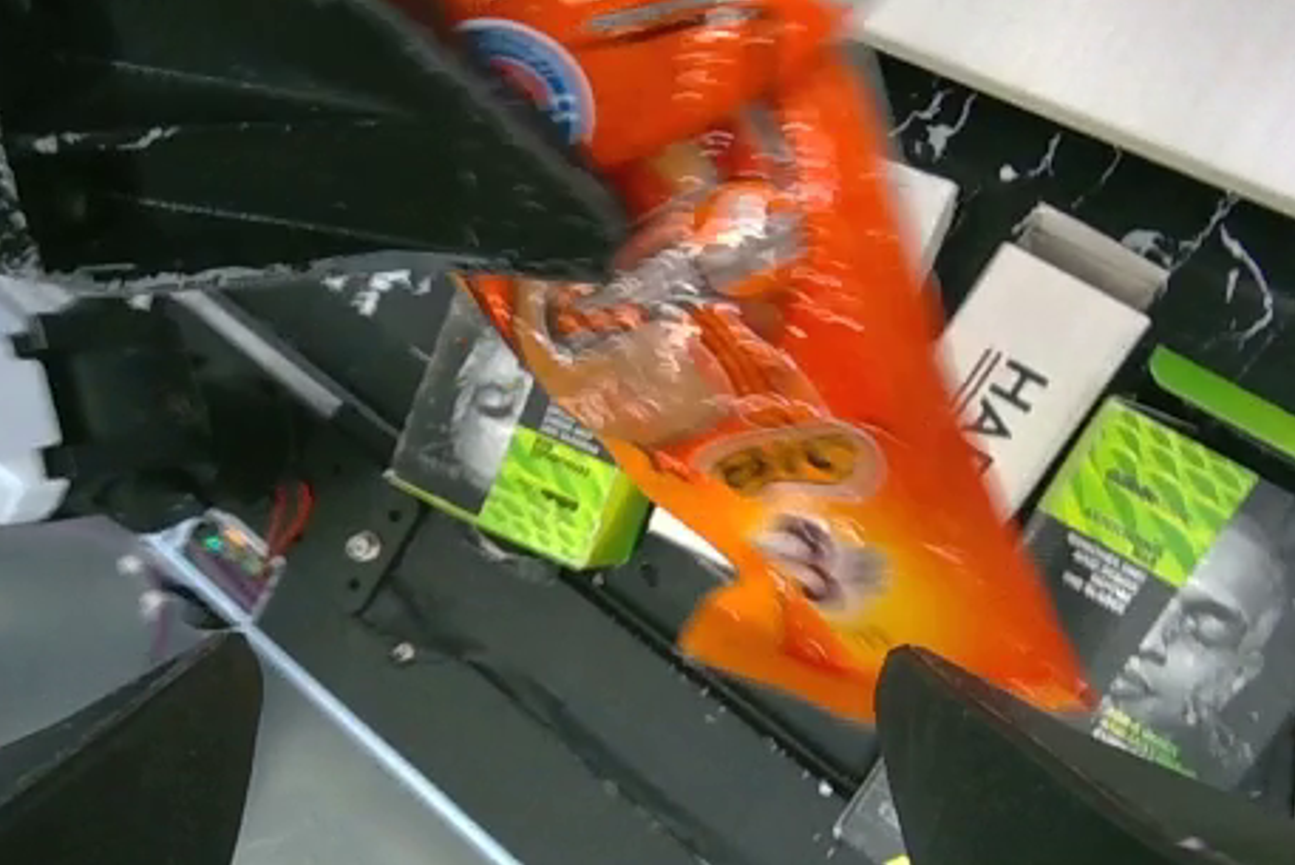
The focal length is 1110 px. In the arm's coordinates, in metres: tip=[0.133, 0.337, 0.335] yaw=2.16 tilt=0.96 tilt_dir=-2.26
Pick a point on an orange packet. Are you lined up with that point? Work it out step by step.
Orange packet: pixel (749, 370)
Spot straight below the gripper: (870, 602)
Offset right in the picture ≈ 0.022 m, ignoring height (the point only appears left of the landing spot because of the viewpoint)
Offset up in the picture ≈ 0.043 m
Picture right, in the arm's axes = (cos(yaw), sin(yaw)) = (cos(2.16), sin(2.16)) = (-0.556, 0.831)
Picture up, in the arm's axes = (-sin(yaw), cos(yaw)) = (-0.831, -0.556)
Move = offset right × picture right + offset up × picture up = 0.022 × (-0.556, 0.831) + 0.043 × (-0.831, -0.556) = (-0.048, -0.006) m
Target = tip + move = (0.133, 0.337) + (-0.048, -0.006) = (0.085, 0.331) m
Length of the move = √((-0.048)² + (-0.006)²) = 0.048 m
Lined up (within 0.02 m)? 0.048 ≥ 0.02, so no
